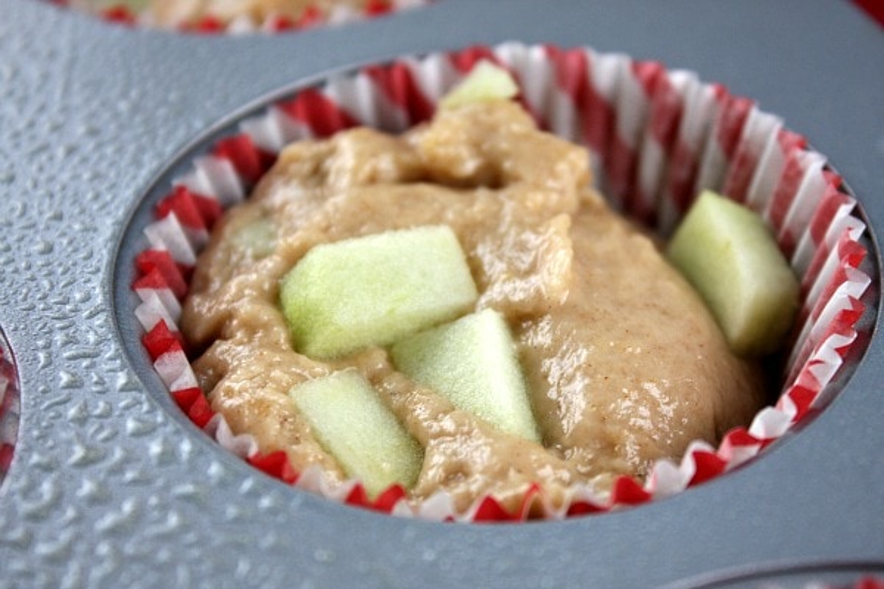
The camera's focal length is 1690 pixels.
**What's the z-distance of the green apple chunk @ (x=376, y=290) from the camera? I need it in centimetres.**
15 cm.

**What depth does the camera see the beige batter @ (x=519, y=261) at? I need it in centimetres.**
15 cm.

**The spot at pixel (x=2, y=473) from the beige batter @ (x=519, y=261), distance? I need it in centimetres.**
5 cm.

